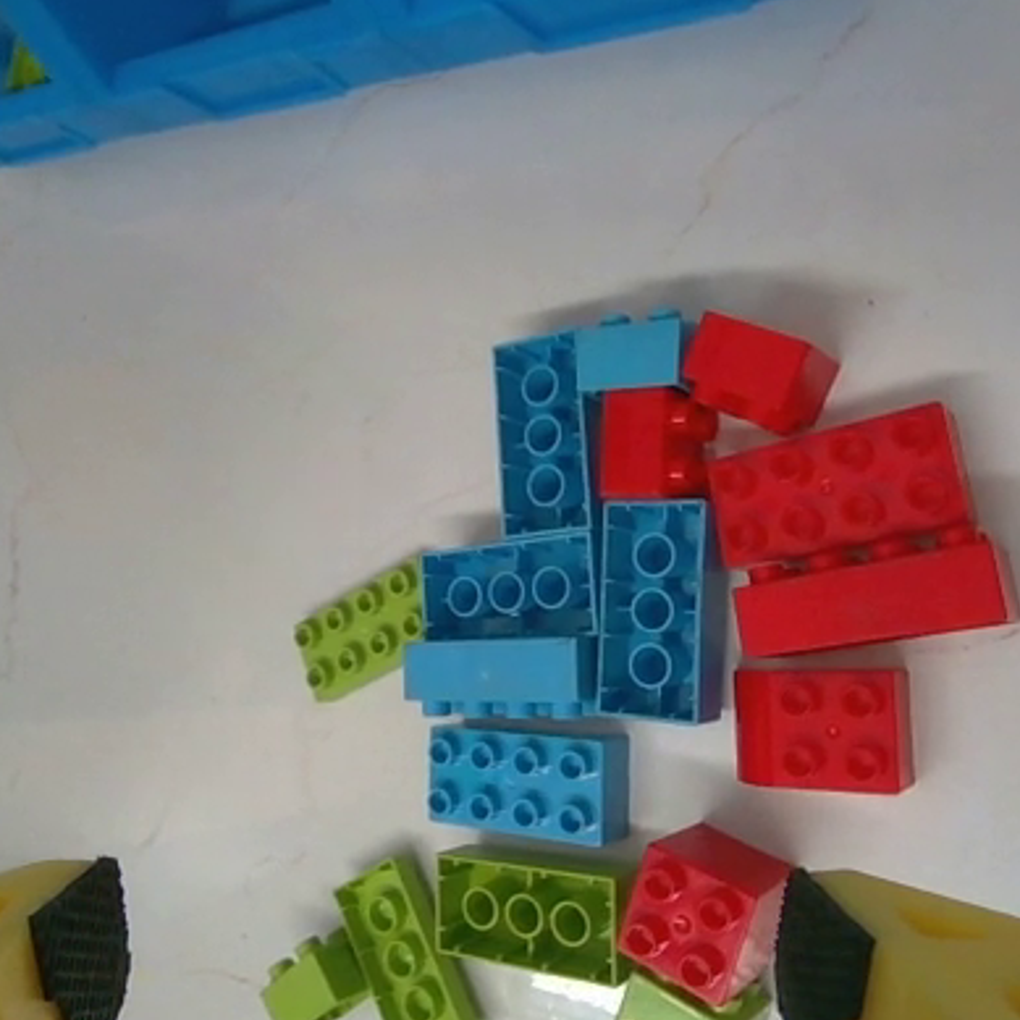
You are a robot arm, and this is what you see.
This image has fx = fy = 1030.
- A lid slides in horizontally and hides the lime green brick at column 352, row 638 only after hiding the light blue lego at column 557, row 787. From which side of the image does it enter: left or right?
- Right
- If a curtain were drawn across the photo starting from the right edge, would the lime green brick at column 352, row 638 be hidden before the centre is?
- No
- Pushed sideways the short way to the frame's border, which border does the red lego at column 709, row 892 hit, right or left?
- Right
